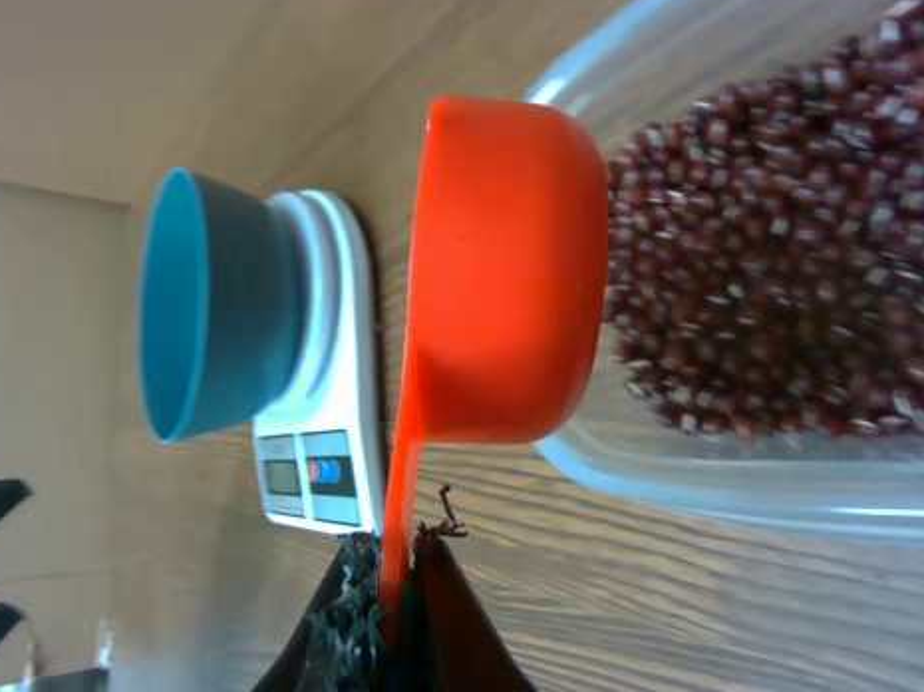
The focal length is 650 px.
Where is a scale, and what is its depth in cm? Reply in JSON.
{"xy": [318, 442], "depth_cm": 39.4}
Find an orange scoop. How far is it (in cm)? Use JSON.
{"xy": [507, 261], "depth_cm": 9.2}
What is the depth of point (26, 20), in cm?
58.4
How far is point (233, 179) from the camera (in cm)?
62.9
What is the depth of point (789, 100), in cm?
15.7
